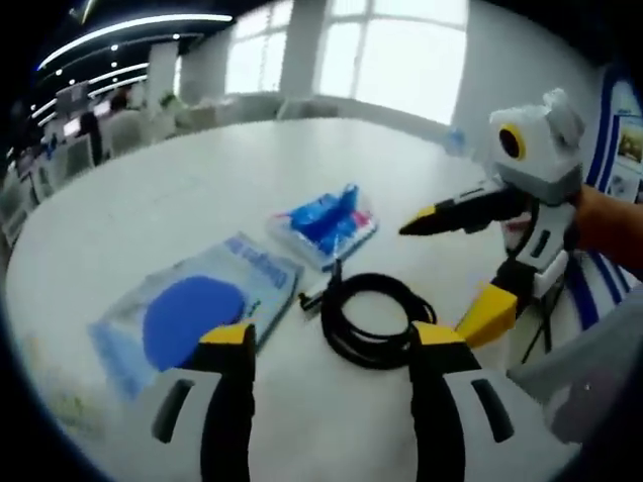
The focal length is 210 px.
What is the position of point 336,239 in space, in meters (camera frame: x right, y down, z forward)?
(0.018, -0.001, 0.268)

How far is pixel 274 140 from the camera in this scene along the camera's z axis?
2.244 ft

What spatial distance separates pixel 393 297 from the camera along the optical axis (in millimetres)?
215

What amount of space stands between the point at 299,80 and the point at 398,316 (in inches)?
120.95

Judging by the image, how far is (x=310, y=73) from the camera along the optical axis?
2.140 m

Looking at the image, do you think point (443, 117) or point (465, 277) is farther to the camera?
point (443, 117)

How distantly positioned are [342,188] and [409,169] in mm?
336

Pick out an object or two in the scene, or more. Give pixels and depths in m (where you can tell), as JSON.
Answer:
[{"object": "white table", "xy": [150, 210], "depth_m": 0.282}, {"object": "blue-and-pink packet", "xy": [324, 222], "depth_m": 0.267}, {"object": "blue disc", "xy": [195, 309], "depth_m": 0.161}, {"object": "coiled black cable", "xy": [369, 318]}]

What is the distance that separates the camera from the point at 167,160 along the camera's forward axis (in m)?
0.486

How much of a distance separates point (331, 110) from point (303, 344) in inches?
101.90

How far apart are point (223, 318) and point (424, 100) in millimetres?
2334

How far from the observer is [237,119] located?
2.028m

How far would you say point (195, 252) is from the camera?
9.04 inches

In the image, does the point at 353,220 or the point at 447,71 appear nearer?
the point at 353,220

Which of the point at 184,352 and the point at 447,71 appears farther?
the point at 447,71

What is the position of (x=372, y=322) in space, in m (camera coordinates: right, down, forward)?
(0.048, 0.078, 0.189)

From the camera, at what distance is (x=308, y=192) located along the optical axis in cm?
38.3

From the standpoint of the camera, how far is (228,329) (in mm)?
96
